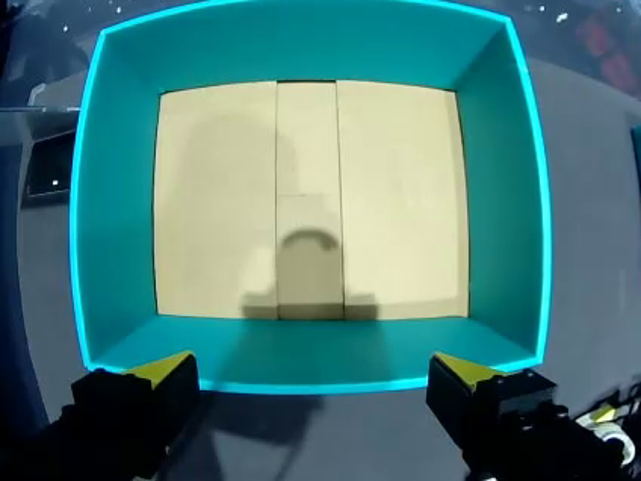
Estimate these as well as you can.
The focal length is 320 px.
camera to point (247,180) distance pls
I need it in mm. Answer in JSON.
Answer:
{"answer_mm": 329}
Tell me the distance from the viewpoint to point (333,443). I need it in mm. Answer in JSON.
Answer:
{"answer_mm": 337}
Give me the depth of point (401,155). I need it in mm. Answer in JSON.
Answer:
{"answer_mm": 331}
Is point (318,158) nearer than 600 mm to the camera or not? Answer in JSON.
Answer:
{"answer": true}
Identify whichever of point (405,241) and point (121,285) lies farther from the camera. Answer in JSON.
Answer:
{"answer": "point (405,241)"}
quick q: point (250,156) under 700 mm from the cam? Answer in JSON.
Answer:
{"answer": true}
